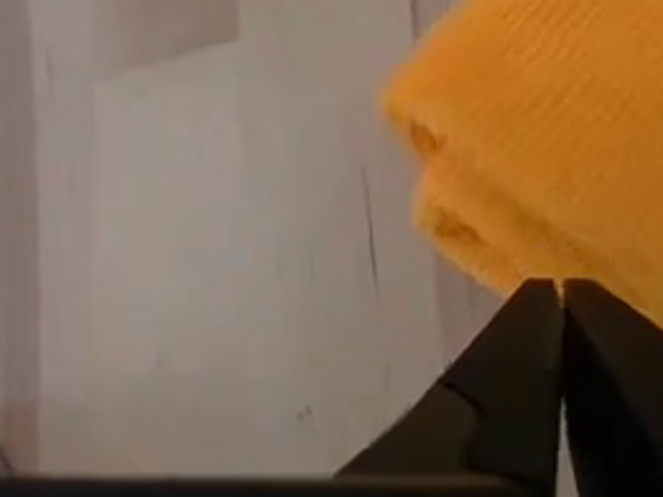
How much depth separates the spot at (x=427, y=439) from the spot at (x=266, y=289)? Round it.
approx. 11 centimeters
What depth would a depth sensor at the camera report for the spot at (x=274, y=98)? Round it.
approx. 18 centimeters
From the spot at (x=202, y=256), how far is the spot at (x=274, y=98)? Round it.
approx. 4 centimeters
How much distance separates the camera from the spot at (x=223, y=284)? Round it.
approx. 19 centimeters
In this photo, does the spot at (x=312, y=245) lie less than 40 centimeters from the point the shot was taken from? Return a boolean.
true
What's the spatial distance between the spot at (x=223, y=284) and the spot at (x=427, y=439)? Round it.
approx. 12 centimeters
In the actual world, the spot at (x=312, y=245) is how far from the spot at (x=235, y=460)? Round it.
approx. 5 centimeters
